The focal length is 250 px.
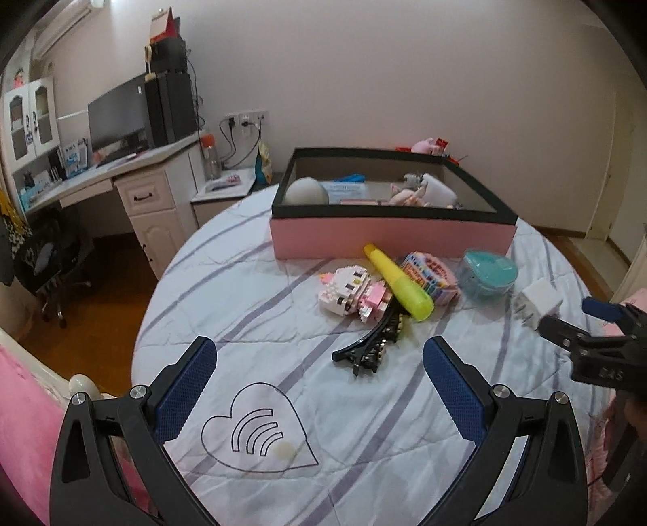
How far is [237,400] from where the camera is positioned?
136mm

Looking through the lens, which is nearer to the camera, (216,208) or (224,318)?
(224,318)

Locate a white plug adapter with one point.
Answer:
(540,303)

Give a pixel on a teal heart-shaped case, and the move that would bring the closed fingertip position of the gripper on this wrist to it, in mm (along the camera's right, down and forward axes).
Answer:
(487,273), offset (149, -29, 50)

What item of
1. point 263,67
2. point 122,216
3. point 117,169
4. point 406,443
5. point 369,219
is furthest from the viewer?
point 122,216

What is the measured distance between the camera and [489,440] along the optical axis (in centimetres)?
4.2

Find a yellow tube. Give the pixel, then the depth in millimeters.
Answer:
(398,281), 178 millimeters

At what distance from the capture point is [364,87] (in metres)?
1.074

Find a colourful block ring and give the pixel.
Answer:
(430,273)

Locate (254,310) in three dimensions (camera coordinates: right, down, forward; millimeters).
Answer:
(-51, 36, 197)

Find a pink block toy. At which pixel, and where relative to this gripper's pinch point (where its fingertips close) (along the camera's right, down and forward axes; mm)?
[350, 293], offset (25, -15, 51)

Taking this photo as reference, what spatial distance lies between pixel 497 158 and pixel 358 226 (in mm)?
1772

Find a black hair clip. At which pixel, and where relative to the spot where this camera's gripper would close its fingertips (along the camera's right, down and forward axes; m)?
(371,343), offset (0.037, 0.018, 0.030)

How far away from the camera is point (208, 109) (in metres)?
1.104

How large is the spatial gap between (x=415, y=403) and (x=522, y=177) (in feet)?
6.916

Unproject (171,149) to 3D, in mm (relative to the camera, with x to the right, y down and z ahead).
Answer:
(-618, -497, 844)

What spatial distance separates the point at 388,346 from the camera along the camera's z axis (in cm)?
16.9

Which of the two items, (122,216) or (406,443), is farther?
(122,216)

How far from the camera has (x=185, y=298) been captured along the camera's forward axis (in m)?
0.206

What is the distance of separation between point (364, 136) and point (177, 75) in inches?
42.22

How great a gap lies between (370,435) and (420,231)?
187 millimetres

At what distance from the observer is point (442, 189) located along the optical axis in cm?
26.9

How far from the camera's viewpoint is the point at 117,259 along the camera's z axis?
1.456 m
